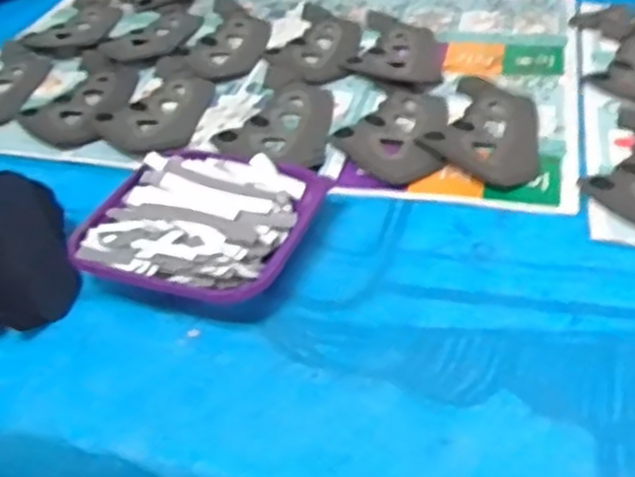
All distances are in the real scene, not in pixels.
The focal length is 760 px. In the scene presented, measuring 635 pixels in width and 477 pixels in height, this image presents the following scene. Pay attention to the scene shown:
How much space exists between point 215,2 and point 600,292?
28.04 inches

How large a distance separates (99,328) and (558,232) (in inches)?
15.40

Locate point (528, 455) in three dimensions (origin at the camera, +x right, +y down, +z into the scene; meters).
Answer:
(0.136, 0.140, 0.488)

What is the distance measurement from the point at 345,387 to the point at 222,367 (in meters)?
0.094

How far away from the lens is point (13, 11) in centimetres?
106.6

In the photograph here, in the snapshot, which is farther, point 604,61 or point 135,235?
point 604,61

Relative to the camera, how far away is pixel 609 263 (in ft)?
2.045

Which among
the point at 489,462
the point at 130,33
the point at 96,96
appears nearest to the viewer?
the point at 489,462

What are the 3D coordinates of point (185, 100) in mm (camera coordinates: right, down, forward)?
(-152, -160, 881)

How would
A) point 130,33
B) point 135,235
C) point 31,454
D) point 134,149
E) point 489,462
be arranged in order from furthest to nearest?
point 130,33 → point 134,149 → point 135,235 → point 31,454 → point 489,462

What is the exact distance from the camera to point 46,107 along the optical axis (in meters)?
0.872

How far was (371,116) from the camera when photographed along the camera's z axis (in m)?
0.831

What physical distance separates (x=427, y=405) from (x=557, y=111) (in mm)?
427

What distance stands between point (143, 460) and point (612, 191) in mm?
472

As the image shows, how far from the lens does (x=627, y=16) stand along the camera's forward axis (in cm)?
99.3

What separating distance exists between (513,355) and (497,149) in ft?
0.892

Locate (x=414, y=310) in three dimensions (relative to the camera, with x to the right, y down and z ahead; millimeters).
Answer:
(77, 57, 599)

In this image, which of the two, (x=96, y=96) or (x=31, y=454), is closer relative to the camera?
(x=31, y=454)

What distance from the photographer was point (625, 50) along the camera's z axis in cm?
91.6

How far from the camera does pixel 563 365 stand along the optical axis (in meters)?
0.545

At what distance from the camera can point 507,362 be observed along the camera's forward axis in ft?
1.805

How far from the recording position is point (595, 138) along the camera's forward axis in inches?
30.25
